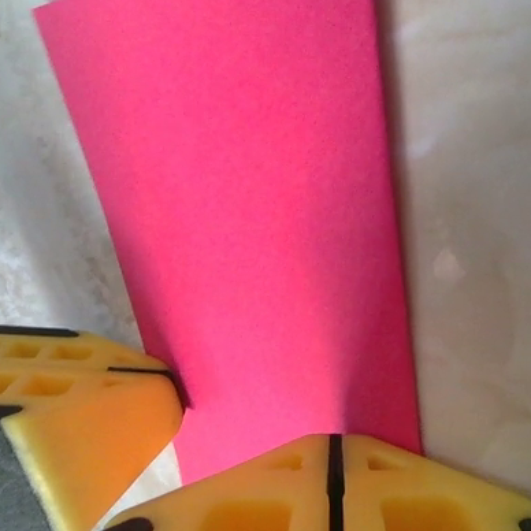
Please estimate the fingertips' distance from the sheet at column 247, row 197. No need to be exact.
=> Distance is 5 centimeters.
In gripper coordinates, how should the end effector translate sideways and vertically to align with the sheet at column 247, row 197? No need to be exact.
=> The gripper should go 2 centimeters left and 4 centimeters up.
